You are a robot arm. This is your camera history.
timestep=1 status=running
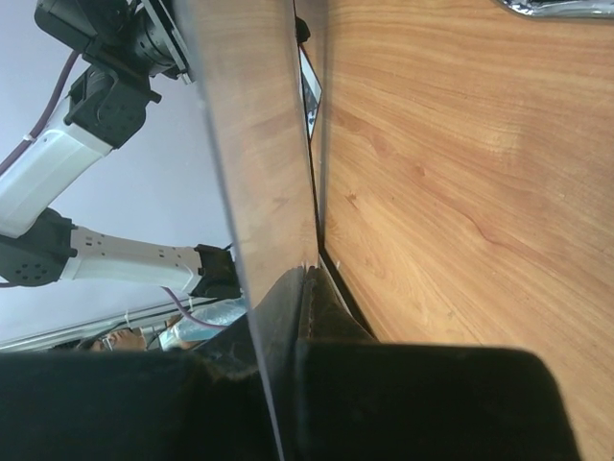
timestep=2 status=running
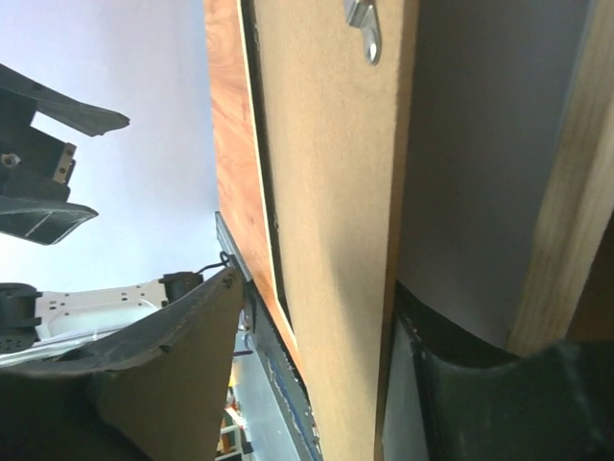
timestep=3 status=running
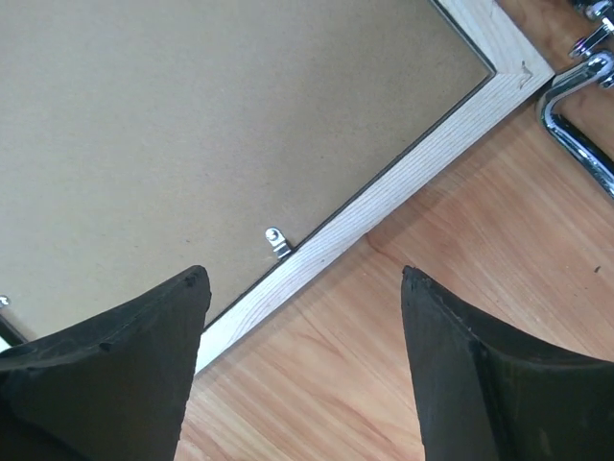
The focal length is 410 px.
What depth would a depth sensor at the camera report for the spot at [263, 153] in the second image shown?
Around 0.400m.
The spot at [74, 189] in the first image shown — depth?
Close to 0.881m.
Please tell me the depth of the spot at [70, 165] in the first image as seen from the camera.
Roughly 0.454m from the viewpoint.
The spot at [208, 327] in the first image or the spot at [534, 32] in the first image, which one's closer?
The spot at [534, 32] in the first image is closer.
